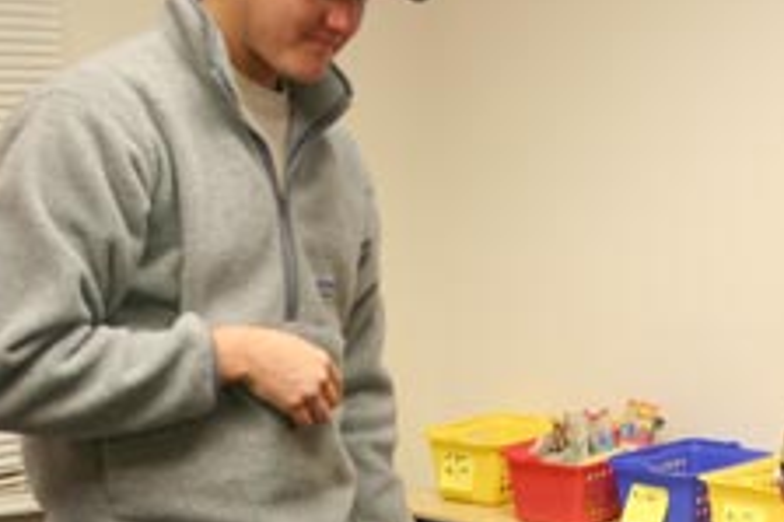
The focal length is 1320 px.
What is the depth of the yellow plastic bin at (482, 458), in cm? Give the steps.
Opposite edges: (427, 430), (548, 429)
Real size: about 26.5 cm
Size in pixels = sqrt((548 - 427)^2 + (430 - 429)^2) = 121 px
Depth = focal length * real size / size in pixels = 1320 * 26.5 / 121 = 289.1 cm
